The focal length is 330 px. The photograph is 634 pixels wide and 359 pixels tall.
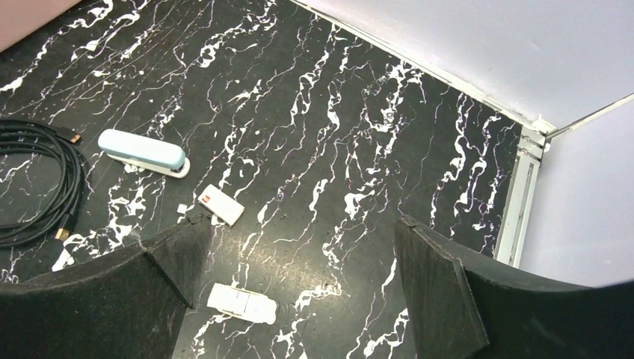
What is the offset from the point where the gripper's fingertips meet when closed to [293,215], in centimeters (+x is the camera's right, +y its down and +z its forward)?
(-2.6, 2.7, 30.3)

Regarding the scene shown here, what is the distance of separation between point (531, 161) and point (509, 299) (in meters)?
0.640

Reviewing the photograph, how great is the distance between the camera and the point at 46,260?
14.70 inches

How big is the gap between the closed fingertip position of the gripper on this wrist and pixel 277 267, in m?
0.296

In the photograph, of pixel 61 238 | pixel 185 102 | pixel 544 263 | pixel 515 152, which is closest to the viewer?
pixel 61 238

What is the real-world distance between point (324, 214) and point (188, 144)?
8.39 inches

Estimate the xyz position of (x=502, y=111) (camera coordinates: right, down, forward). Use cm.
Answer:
(34.2, -13.2, 59.4)

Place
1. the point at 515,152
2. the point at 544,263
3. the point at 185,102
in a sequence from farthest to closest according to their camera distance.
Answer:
the point at 515,152, the point at 544,263, the point at 185,102

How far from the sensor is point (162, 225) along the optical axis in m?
0.412

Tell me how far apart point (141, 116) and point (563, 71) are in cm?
64.3

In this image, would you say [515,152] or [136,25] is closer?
[136,25]

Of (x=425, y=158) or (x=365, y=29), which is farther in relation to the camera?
(x=365, y=29)

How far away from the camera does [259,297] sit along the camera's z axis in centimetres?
40.0

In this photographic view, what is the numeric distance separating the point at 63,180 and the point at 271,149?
10.18 inches

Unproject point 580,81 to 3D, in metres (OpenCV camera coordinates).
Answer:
(0.419, -0.161, 0.511)

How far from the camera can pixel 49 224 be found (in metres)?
0.374

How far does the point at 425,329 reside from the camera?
10.8cm

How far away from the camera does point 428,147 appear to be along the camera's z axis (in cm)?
53.4

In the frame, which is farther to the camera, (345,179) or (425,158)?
(425,158)

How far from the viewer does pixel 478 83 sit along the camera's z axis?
58.9 centimetres

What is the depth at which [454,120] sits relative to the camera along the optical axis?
56.3cm

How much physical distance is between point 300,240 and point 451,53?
0.417 meters

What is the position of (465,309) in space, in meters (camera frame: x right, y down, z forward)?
(0.037, 0.031, 0.080)

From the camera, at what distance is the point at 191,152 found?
1.472 feet

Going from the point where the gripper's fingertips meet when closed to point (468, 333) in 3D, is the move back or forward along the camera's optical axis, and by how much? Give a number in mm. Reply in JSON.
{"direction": "back", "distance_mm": 71}

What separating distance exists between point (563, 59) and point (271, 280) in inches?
21.47

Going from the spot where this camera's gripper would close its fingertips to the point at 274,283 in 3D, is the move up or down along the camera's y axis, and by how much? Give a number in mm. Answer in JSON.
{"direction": "down", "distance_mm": 112}
